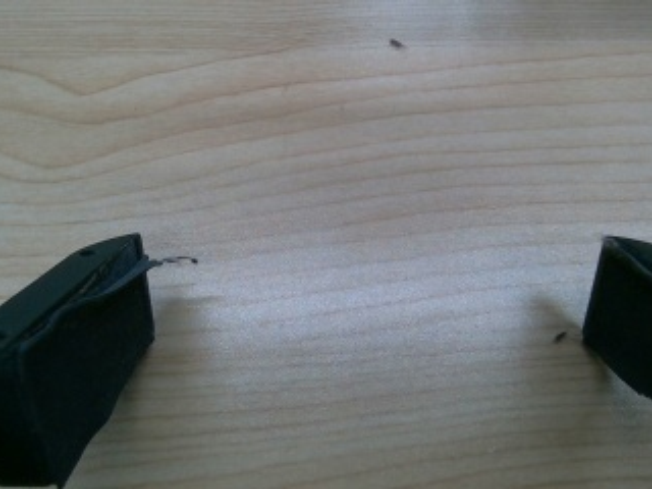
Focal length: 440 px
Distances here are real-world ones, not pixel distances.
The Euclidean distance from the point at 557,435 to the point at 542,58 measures 10.4 cm.
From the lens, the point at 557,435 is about 9.1 cm away.
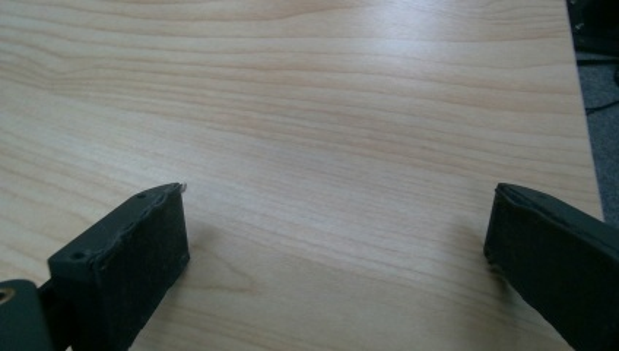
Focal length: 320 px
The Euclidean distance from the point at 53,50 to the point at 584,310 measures 20.0 cm.
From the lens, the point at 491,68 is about 13.2 cm away.
